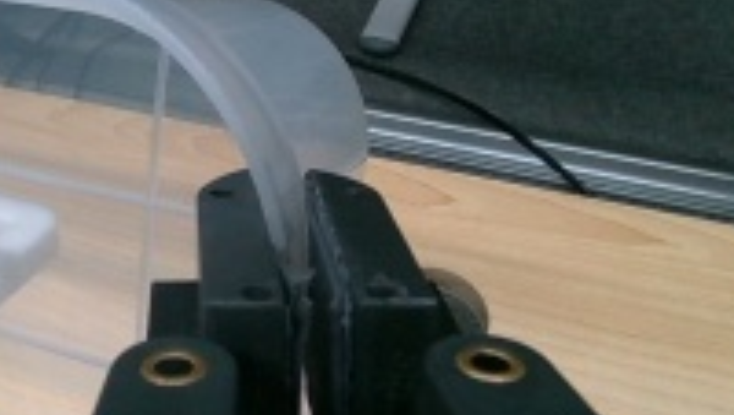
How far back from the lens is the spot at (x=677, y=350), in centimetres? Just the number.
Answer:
35.5
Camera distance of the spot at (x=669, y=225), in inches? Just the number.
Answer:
15.6
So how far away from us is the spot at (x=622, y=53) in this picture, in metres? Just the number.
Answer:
1.462
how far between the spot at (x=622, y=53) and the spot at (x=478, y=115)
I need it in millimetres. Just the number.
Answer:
293
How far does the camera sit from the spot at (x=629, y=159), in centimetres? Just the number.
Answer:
130.7
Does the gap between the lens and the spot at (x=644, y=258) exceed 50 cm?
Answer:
no
